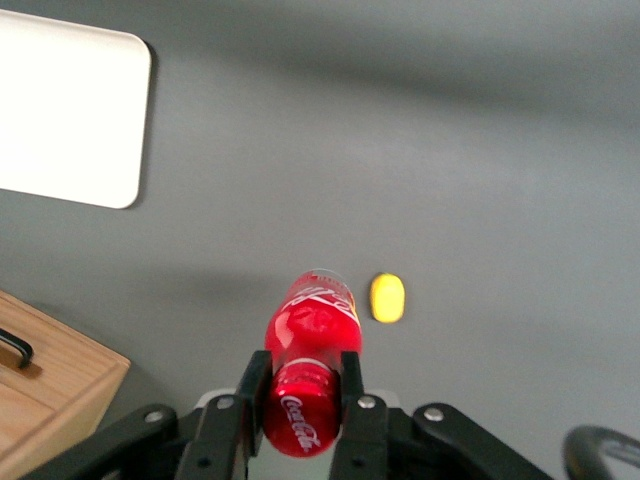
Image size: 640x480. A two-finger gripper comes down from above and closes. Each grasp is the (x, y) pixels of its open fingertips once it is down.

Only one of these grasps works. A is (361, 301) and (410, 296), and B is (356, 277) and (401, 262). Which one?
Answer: A

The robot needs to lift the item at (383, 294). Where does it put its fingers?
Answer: [[364, 298], [407, 292]]

